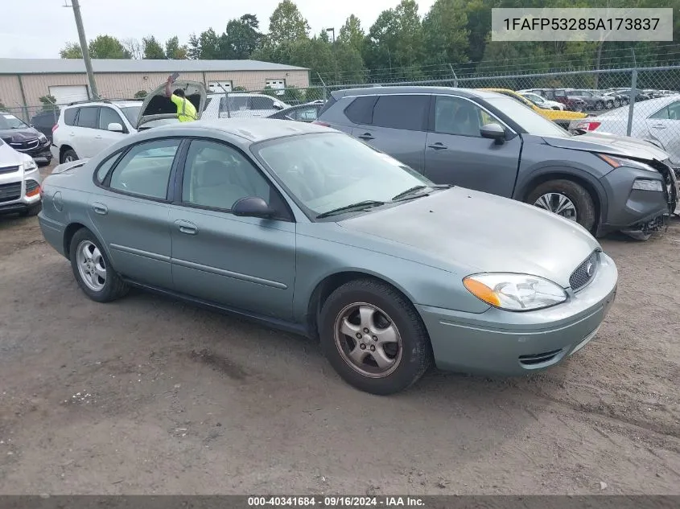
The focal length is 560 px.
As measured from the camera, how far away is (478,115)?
666 cm

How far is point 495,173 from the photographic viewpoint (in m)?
6.42

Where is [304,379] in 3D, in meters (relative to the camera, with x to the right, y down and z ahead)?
(-0.23, 0.81, 3.57)

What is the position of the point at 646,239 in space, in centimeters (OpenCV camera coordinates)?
(352, -18, 638)

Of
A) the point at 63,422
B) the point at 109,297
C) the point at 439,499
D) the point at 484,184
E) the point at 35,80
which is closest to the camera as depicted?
the point at 439,499

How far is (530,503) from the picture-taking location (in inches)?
96.5

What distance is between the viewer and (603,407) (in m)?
3.16

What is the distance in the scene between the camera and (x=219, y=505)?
8.25 ft

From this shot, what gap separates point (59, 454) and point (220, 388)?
0.95m

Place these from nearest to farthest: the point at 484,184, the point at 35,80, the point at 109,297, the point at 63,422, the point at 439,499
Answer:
the point at 439,499, the point at 63,422, the point at 109,297, the point at 484,184, the point at 35,80

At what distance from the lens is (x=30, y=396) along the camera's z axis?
3.50 metres

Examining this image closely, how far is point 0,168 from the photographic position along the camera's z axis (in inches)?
316

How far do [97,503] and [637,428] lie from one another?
2.73 m

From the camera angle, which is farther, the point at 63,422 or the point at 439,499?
the point at 63,422

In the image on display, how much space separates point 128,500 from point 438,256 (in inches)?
76.4

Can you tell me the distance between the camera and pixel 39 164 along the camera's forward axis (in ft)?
52.6

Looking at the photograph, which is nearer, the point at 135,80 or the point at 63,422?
the point at 63,422

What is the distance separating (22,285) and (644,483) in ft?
18.4

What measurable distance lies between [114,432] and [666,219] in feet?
19.5

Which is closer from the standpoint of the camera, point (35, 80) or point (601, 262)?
point (601, 262)

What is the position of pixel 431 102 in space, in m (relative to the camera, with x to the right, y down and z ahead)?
(1.16, -1.92, 7.03)

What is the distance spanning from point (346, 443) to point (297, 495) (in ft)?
1.45

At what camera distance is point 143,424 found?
10.3ft
